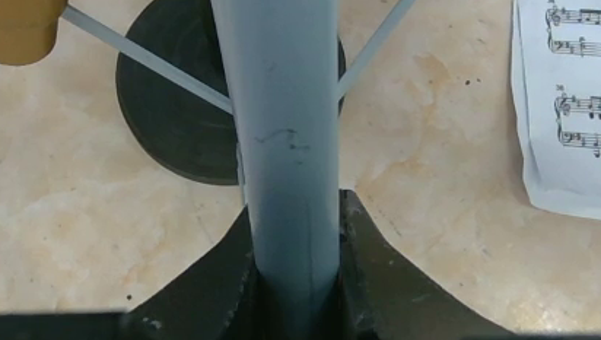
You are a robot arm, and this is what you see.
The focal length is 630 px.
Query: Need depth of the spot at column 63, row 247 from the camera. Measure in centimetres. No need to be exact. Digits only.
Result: 29
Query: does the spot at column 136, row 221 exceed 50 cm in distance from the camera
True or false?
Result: False.
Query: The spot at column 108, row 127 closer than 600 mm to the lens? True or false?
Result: True.
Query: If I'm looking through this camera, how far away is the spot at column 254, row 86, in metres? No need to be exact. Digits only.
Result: 0.08
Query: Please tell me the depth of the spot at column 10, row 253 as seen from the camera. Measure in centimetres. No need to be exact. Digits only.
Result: 29
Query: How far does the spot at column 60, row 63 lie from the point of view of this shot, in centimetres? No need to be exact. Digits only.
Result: 32
